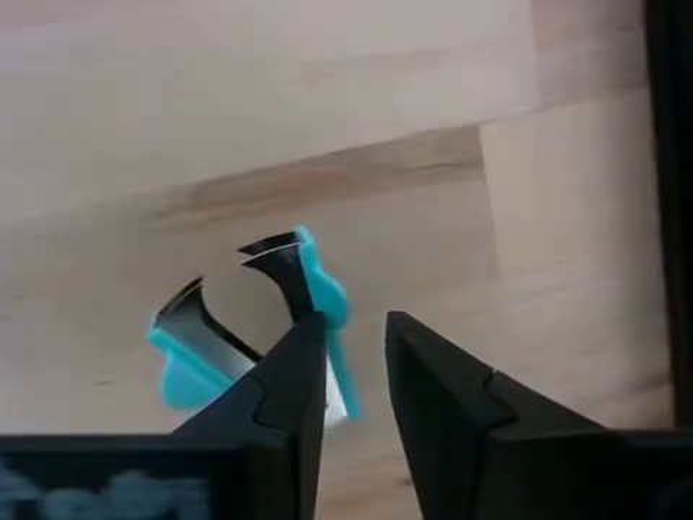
Question: How much distance lies between the point at (x=18, y=302) and the teal staple remover located at (x=316, y=295), point to point?
Answer: approximately 8.1 centimetres

Question: I need the actual distance from the point at (x=65, y=292) to the point at (x=119, y=195), not the on-screen one.
Answer: approximately 3.0 centimetres

Question: What's the camera depth reading for the point at (x=18, y=302)?
Answer: approximately 12.1 centimetres

Question: Give the depth of the teal staple remover located at (x=316, y=295) relative to the camera.
Answer: approximately 11.4 centimetres

Question: Estimate depth: the point at (x=651, y=140).
Answer: approximately 13.3 centimetres

Question: The point at (x=87, y=155) is how far from the camera?
Answer: approximately 11.6 centimetres

Question: How much distance separates the camera from the point at (x=65, y=292)?
Answer: approximately 12.2 centimetres

